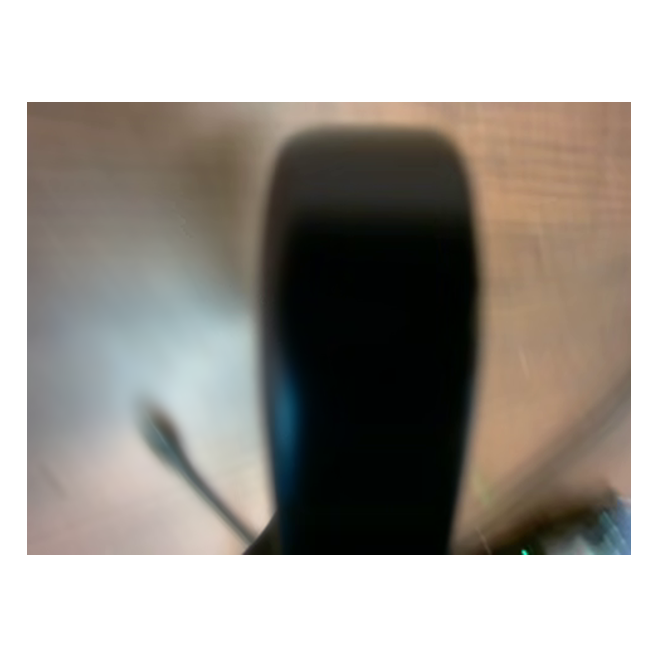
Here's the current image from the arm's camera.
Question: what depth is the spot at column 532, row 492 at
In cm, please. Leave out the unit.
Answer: 37.2

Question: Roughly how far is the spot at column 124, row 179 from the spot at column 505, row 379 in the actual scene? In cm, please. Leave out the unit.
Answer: 23.7

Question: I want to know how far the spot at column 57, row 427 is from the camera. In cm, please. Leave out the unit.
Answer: 18.1

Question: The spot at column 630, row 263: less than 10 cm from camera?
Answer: nope

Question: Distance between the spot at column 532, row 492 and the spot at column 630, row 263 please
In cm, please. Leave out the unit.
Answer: 23.6

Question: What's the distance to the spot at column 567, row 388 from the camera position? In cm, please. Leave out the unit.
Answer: 29.3

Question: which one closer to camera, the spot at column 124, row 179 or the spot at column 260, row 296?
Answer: spot at column 124, row 179

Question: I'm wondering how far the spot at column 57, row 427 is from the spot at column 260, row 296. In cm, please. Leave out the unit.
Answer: 10.3

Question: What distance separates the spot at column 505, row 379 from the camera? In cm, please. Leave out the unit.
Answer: 26.3

